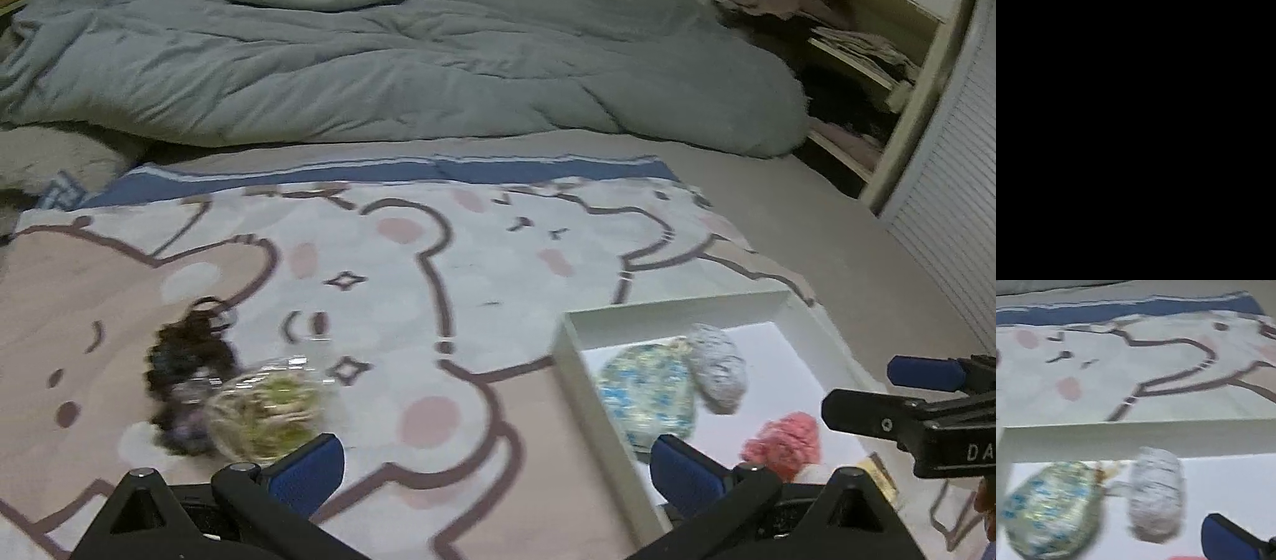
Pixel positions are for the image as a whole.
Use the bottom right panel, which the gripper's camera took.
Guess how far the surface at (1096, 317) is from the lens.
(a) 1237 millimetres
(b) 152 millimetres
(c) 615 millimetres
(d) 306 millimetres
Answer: c
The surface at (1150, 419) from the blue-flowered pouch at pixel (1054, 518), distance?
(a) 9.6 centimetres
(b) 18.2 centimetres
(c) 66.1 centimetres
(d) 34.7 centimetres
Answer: b
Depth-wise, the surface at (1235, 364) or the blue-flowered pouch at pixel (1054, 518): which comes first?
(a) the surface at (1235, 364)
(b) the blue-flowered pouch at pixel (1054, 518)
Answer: b
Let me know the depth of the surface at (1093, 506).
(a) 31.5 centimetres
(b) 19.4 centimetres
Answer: a
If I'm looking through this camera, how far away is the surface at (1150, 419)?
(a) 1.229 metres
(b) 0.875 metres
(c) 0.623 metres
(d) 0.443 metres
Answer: d
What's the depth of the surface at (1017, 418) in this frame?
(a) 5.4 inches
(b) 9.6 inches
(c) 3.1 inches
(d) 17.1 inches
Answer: d
